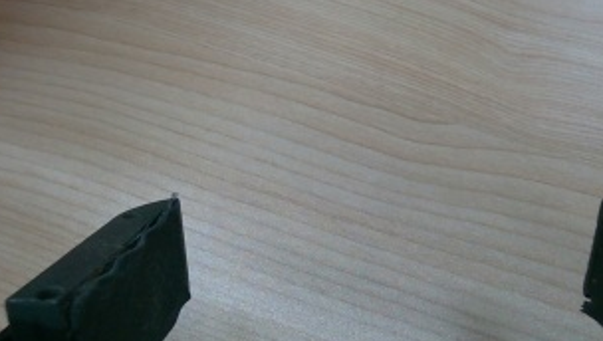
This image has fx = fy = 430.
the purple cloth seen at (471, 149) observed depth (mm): not found
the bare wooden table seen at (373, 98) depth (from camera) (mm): 171
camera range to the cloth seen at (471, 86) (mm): cloth not visible
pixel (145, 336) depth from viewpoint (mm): 78
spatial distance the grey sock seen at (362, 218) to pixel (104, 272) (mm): no grey sock in this image
